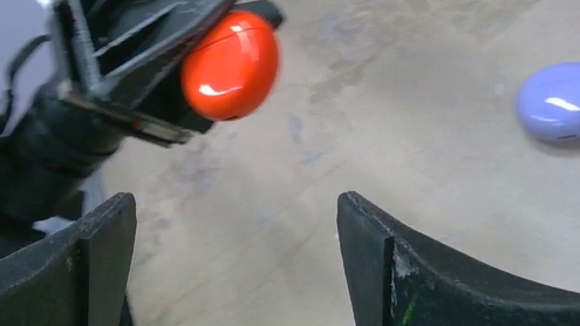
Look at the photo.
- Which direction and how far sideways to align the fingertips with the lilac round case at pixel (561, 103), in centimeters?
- 18.6 cm right
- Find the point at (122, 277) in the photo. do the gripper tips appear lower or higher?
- higher
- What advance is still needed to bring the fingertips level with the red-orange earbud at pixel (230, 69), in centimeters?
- 6.4 cm
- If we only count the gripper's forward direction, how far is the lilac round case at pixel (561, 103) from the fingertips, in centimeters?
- 10.3 cm
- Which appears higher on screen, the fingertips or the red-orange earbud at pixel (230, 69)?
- the red-orange earbud at pixel (230, 69)
